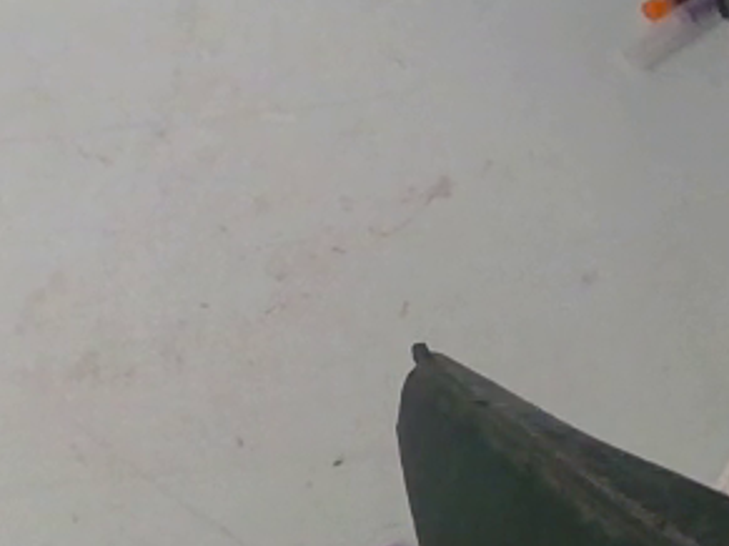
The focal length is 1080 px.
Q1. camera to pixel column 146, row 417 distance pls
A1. 0.456 m.

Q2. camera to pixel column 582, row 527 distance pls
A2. 0.101 m.

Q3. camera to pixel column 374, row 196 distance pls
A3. 0.490 m.

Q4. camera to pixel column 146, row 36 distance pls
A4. 0.499 m.

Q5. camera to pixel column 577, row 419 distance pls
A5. 0.474 m.

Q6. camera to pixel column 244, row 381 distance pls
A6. 0.464 m.

